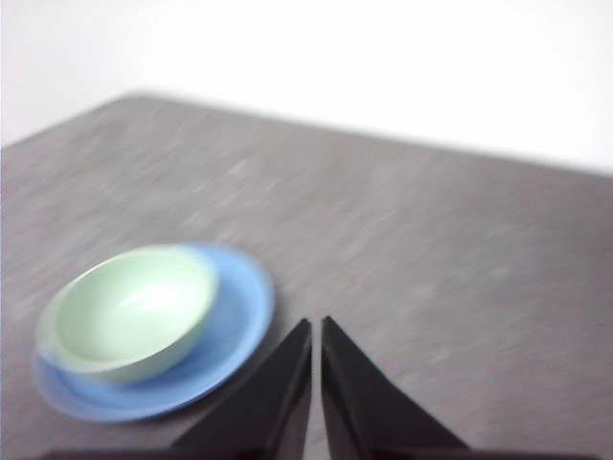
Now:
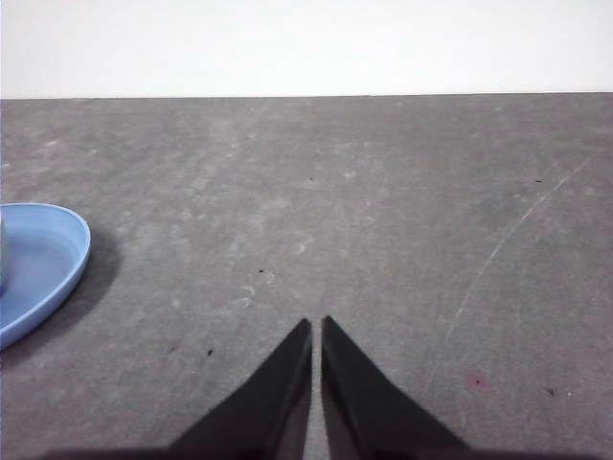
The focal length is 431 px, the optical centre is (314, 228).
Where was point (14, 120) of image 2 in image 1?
[209, 132]
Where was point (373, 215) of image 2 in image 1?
[523, 332]
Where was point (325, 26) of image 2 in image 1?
[510, 86]
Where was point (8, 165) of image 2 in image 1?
[203, 187]
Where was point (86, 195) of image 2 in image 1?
[263, 238]
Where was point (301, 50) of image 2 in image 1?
[478, 105]
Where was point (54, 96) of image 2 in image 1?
[241, 109]
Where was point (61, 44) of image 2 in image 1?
[256, 68]
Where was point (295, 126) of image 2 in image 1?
[456, 188]
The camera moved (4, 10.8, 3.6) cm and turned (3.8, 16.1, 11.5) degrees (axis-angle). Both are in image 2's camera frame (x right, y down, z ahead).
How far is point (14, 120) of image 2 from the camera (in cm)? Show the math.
In image 1: (209, 132)
Lens distortion: small
Without the rotation = (209, 132) rotated by (-3.8, -16.1, -11.5) degrees = (53, 190)
Parallax in y = 190 - 120 = 70 px
Pixels from centre = 190 - 228 = -38 px
Depth = (focal length * move down - pixels from centre * move ahead) / parallax = (431 * 10.8 - (-38) * 3.6) / 70 = (4654.8 - (-136.8)) / 70 = 4791.6 / 70 = 68.5 cm
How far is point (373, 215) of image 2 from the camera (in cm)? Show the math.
In image 1: (523, 332)
Lens distortion: small
Without the rotation = (523, 332) rotated by (-3.8, -16.1, -11.5) degrees = (408, 322)
Parallax in y = 322 - 215 = 107 px
Pixels from centre = 322 - 228 = 94 px
Depth = (focal length * move down - pixels from centre * move ahead) / parallax = (431 * 10.8 - 94 * 3.6) / 107 = (4654.8 - 338.4) / 107 = 4316.4 / 107 = 40.3 cm
